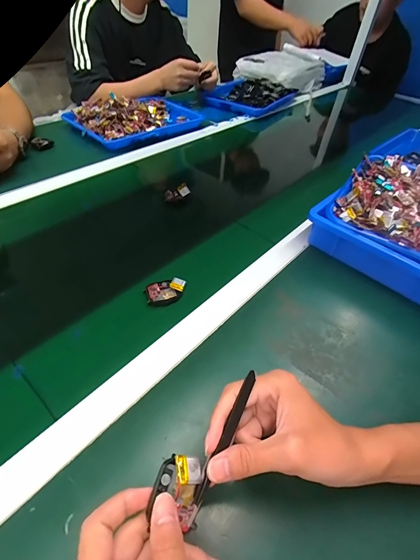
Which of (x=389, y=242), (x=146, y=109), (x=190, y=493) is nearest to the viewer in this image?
(x=190, y=493)

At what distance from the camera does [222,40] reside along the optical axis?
5.233ft

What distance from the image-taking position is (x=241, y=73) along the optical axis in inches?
47.83

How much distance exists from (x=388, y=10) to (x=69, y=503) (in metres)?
1.78

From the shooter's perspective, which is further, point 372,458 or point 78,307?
point 78,307

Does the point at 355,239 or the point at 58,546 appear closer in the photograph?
the point at 58,546

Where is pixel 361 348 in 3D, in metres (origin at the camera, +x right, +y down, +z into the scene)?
(0.197, 0.090, 0.398)

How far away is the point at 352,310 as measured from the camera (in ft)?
1.48

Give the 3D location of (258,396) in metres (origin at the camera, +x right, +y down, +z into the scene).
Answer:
(0.041, 0.099, 0.257)

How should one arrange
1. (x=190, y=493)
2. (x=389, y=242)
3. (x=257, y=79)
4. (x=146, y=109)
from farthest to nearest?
(x=257, y=79)
(x=146, y=109)
(x=389, y=242)
(x=190, y=493)

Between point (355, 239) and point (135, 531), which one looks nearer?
point (135, 531)

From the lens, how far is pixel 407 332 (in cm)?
43.4

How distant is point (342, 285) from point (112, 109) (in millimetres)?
708

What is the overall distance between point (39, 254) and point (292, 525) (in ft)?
3.71

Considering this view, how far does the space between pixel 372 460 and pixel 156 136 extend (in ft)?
2.61

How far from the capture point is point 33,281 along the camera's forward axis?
3.689 feet

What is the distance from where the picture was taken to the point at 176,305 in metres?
0.43

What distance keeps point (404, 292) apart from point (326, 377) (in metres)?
0.20

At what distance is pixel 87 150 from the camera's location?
0.73 m

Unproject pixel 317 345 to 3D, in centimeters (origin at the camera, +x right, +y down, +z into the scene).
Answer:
(13.8, 8.4, 39.3)

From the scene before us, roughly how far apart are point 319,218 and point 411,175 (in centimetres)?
23.2

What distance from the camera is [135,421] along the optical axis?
12.41 inches

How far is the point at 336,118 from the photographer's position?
4.415 ft
